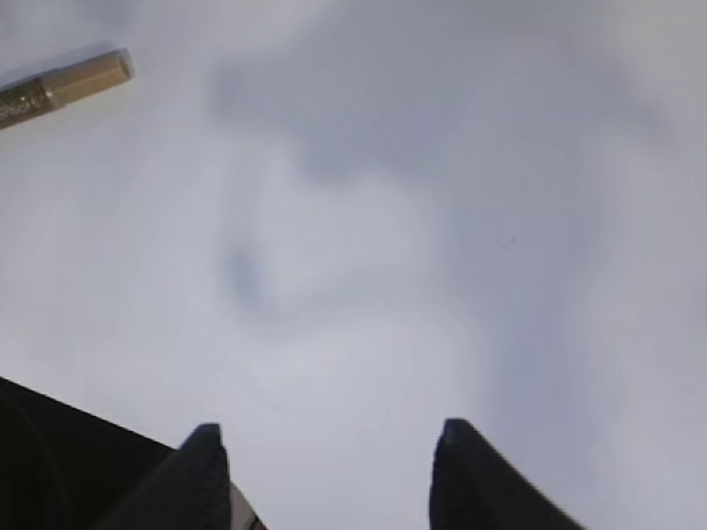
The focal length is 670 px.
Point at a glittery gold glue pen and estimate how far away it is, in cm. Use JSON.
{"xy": [36, 95], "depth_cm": 26.9}
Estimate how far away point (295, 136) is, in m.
0.282
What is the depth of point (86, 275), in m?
0.296
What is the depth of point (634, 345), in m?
0.296
